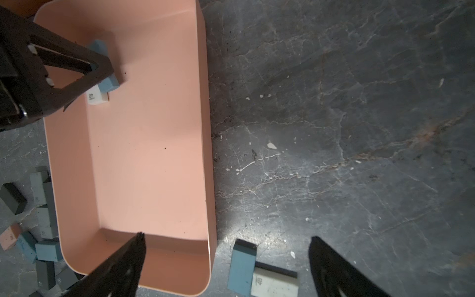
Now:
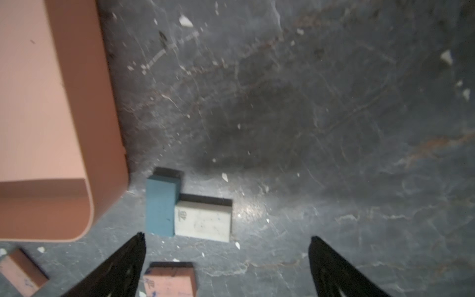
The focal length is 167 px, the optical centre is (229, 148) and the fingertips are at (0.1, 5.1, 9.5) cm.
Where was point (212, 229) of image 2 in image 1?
[282, 296]
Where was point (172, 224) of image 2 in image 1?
[249, 286]
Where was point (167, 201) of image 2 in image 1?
[248, 268]
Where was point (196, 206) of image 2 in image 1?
[270, 275]
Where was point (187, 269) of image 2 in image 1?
out of view
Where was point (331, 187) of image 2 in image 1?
[384, 277]
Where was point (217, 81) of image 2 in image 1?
[292, 186]
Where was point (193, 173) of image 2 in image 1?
[267, 248]
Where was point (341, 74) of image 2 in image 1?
[391, 194]
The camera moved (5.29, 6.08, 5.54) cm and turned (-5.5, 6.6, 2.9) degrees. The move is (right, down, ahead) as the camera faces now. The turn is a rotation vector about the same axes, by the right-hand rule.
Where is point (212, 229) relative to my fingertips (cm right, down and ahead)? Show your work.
In image 1: (282, 296)
Lens distortion: small
Without the rotation = (282, 296) rotated by (5.5, -6.6, -2.9) degrees = (265, 264)
Shift in x = 265 - 212 = 53 px
Pixels from centre = 265 - 229 = 36 px
Depth = (focal length * move right - pixels from centre * move ahead) / shift = (167 * 5.29 - 36 * 5.54) / 53 = (883.43 - 199.44) / 53 = 683.99 / 53 = 12.9 cm
Right of the camera ≈ -1.3 cm
Down from the camera ≈ 5.8 cm
Offset = (right, down, depth) - fingertips = (-1.3, 5.8, 12.9) - (0.1, 5.1, 9.5) = (-1.4, 0.7, 3.4) cm
Between the fingers? no
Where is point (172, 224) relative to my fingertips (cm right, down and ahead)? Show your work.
In image 1: (249, 286)
Lens distortion: small
Without the rotation = (249, 286) rotated by (5.5, -6.6, -2.9) degrees = (235, 259)
Shift in x = 235 - 172 = 63 px
Pixels from centre = 235 - 229 = 6 px
Depth = (focal length * move right - pixels from centre * move ahead) / shift = (167 * 5.29 - 6 * 5.54) / 63 = (883.43 - 33.24) / 63 = 850.19 / 63 = 13.5 cm
Right of the camera ≈ -4.6 cm
Down from the camera ≈ 5.7 cm
Offset = (right, down, depth) - fingertips = (-4.6, 5.7, 13.5) - (0.1, 5.1, 9.5) = (-4.7, 0.6, 4.0) cm
Between the fingers? no
